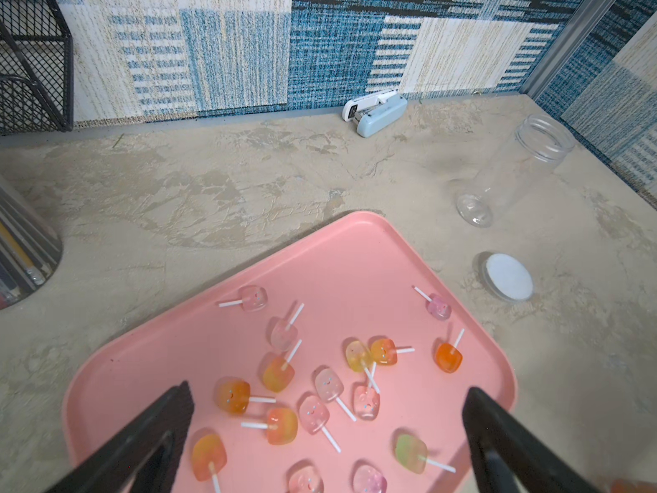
1. Numbering the items starting from the image's right edge, which gets number 1, the jar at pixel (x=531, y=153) or the stapler?
the jar
2. When the jar is dragged toward the photo's centre, which side of it trails, left or right?
right
3. Which of the gripper's sides, right or left, faces the stapler from the wrist camera's view?
right
